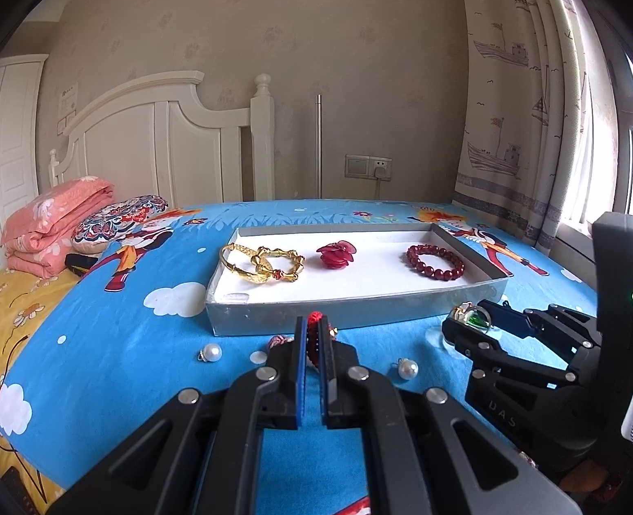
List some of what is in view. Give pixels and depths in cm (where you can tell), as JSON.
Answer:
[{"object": "grey tray", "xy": [354, 311], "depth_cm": 18.7}, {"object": "red flower brooch", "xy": [336, 256], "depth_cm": 27.5}, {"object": "red braided cord bracelet", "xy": [313, 345]}, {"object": "dark red bead bracelet", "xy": [436, 263]}]

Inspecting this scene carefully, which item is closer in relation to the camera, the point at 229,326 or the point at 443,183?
the point at 229,326

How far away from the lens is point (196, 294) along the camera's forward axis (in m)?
0.234

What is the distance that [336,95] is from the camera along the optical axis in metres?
0.771

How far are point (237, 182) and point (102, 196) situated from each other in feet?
2.274

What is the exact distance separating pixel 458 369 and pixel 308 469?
125mm

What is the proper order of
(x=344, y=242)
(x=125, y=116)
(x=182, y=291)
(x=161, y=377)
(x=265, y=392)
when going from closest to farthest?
(x=265, y=392) → (x=161, y=377) → (x=182, y=291) → (x=344, y=242) → (x=125, y=116)

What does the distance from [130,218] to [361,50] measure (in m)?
0.954

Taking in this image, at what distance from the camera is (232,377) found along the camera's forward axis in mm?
149

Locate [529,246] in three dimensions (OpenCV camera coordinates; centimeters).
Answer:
(45.0, -2.6, 39.0)

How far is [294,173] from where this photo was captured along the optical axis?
901mm

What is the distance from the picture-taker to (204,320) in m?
0.199

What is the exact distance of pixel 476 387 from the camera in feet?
0.311

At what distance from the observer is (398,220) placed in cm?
47.2

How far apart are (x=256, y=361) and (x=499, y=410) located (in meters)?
0.153

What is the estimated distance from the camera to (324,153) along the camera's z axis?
86.5 centimetres

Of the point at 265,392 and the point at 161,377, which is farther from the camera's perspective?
the point at 161,377

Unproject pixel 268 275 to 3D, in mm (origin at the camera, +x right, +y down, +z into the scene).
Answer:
(-47, 17, 245)
